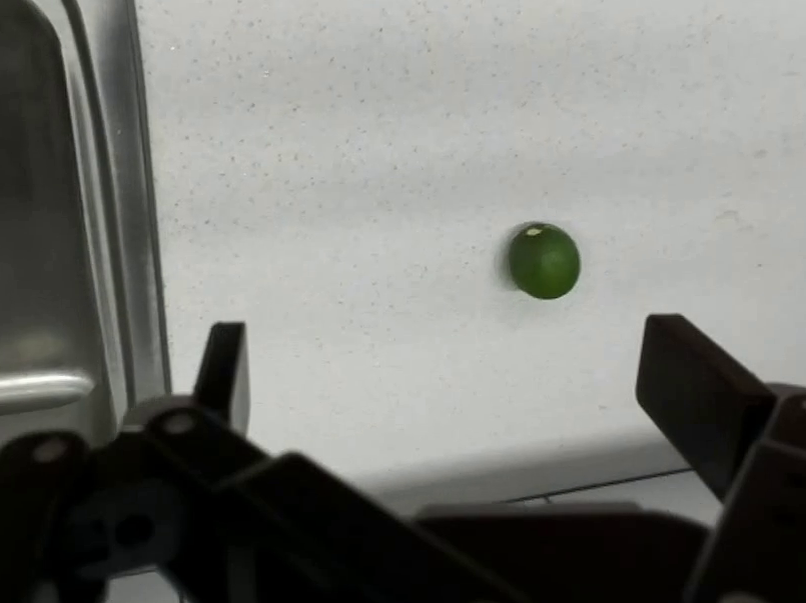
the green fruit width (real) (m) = 0.06
